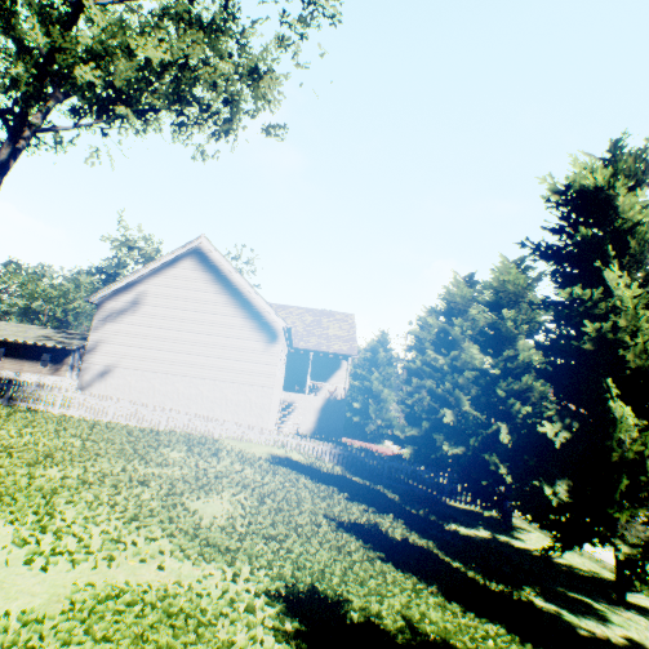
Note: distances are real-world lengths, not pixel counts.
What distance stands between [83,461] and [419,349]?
70.9 feet

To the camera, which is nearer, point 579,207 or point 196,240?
point 579,207

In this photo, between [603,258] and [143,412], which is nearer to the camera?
[603,258]

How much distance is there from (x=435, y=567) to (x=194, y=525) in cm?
506

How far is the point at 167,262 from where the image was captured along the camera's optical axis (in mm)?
22784

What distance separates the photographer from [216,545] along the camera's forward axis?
7.01 m

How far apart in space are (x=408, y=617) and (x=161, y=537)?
4.07 metres

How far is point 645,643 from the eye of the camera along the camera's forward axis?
28.0 feet

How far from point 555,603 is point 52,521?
10348 mm

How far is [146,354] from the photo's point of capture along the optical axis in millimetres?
21853

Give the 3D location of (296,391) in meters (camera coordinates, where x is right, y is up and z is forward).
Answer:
(-2.41, -5.48, 34.32)

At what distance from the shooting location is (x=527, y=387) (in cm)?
1572

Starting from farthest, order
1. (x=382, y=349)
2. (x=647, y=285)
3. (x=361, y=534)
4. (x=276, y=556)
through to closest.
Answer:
(x=382, y=349) → (x=647, y=285) → (x=361, y=534) → (x=276, y=556)

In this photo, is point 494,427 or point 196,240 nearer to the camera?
point 494,427

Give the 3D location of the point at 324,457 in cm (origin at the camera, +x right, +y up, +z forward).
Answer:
(-5, -603, 1922)

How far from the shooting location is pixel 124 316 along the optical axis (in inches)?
871

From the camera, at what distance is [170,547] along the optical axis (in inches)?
258

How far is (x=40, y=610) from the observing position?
4.41 m

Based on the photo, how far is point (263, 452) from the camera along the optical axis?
17.9 m

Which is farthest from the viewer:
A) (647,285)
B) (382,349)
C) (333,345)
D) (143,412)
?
(382,349)

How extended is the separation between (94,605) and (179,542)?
7.32ft

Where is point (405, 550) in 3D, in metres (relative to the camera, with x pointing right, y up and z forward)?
(1.87, -5.24, 10.00)

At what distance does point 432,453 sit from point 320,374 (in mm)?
15422
